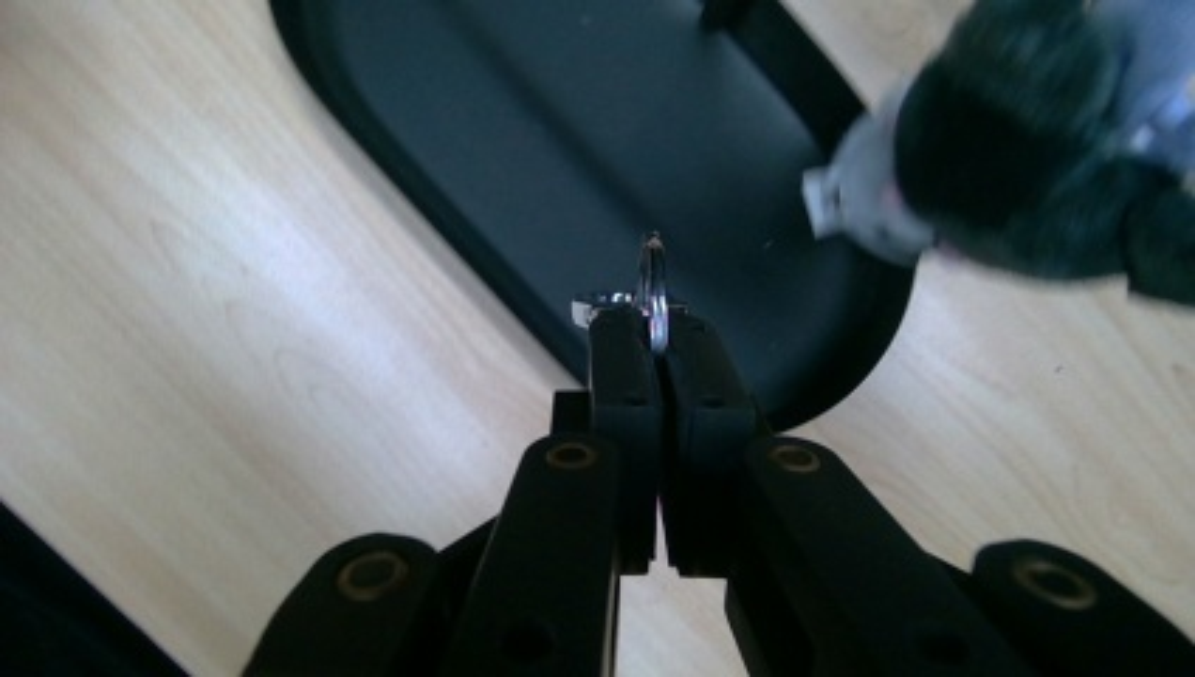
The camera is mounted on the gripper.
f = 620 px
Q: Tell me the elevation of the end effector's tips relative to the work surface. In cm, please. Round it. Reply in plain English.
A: The tips are 16 centimeters up.
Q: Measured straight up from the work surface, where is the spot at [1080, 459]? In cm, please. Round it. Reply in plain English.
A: Its height is 0 centimeters.
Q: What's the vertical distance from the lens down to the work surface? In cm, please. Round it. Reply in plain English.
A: The camera is at 27 centimeters.
